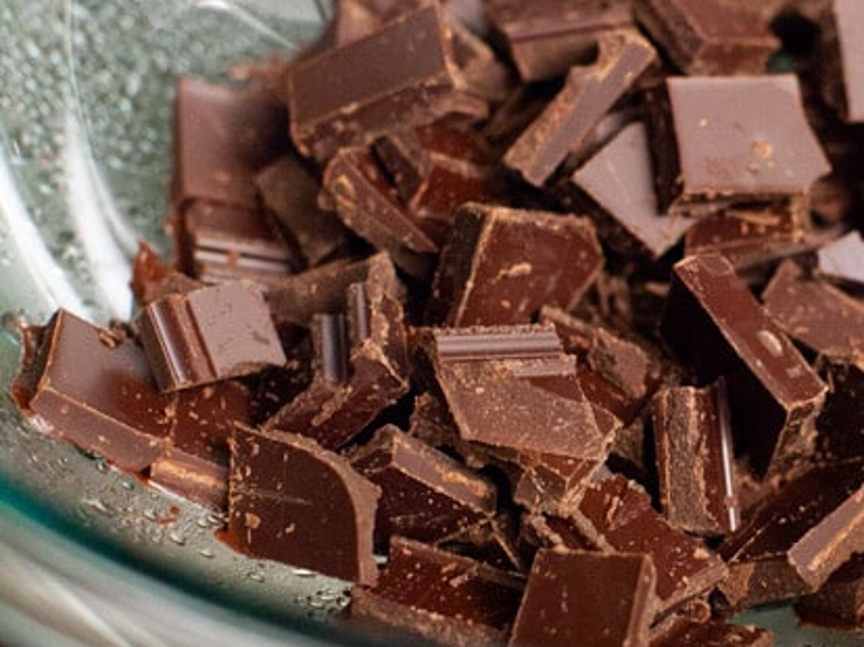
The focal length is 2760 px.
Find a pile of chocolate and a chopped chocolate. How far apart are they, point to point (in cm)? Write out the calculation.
Pile of chocolate: at (648, 257), depth ≈ 33.1 cm
Chopped chocolate: at (744, 360), depth ≈ 30.9 cm
Difference across the image ≈ 1.7 cm
Depth difference = 33.1 - 30.9 = 2.2 cm
Total distance = √(difference across the image² + depth difference²) = √(1.7² + 2.2²) = 2.8 cm
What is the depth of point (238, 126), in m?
0.353
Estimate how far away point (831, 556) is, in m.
0.299
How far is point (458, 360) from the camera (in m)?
0.306
